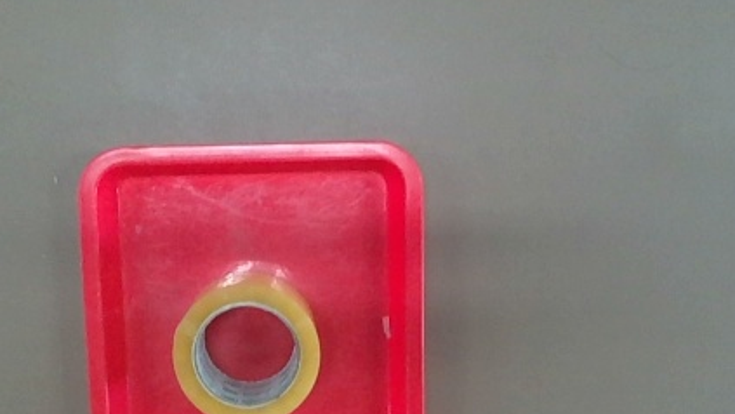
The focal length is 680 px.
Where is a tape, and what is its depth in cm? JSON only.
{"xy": [238, 402], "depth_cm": 52.0}
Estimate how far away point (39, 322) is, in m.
0.553
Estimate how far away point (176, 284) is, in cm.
55.2
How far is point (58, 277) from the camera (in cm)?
55.0
